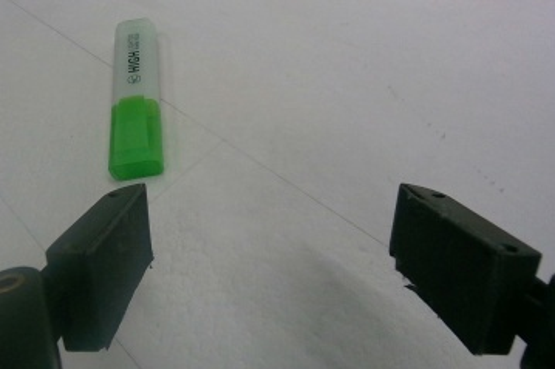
the green highlighter @ (135, 142) range from camera: 15.3cm
the green highlighter @ (135, 142) width, estimated: 2.3cm
